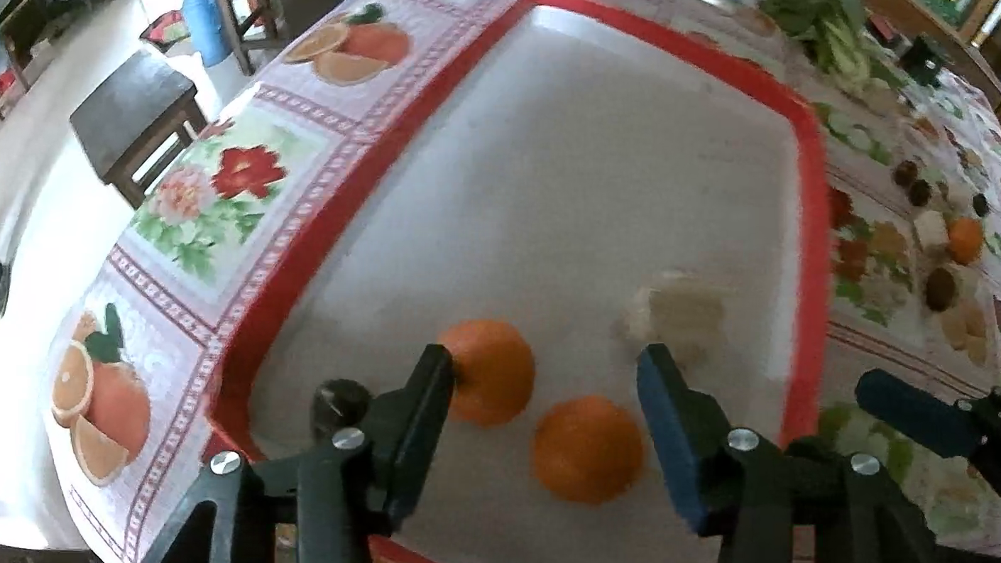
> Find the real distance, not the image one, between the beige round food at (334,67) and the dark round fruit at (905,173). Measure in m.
0.408
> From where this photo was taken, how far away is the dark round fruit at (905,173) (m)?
0.252
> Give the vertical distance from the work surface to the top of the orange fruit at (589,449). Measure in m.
0.031
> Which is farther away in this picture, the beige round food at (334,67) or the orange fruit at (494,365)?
beige round food
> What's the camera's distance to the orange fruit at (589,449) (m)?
0.120
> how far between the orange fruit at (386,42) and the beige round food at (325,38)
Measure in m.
0.042
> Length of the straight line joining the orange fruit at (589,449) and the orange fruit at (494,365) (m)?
0.039
